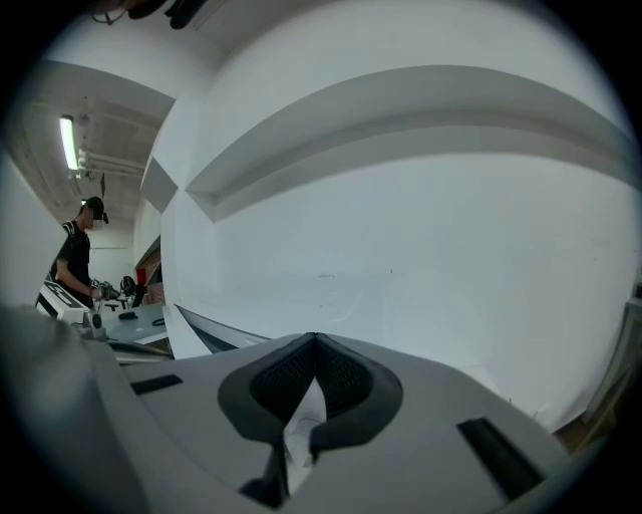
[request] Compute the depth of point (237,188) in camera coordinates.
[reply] roughly 58.1 centimeters
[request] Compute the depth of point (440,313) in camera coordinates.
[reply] roughly 29.8 centimeters
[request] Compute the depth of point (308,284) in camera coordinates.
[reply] roughly 44.3 centimeters
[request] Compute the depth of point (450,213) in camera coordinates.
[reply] roughly 28.6 centimeters
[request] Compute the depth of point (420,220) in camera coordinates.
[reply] roughly 31.8 centimeters
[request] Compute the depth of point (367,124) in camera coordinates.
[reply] roughly 35.4 centimeters
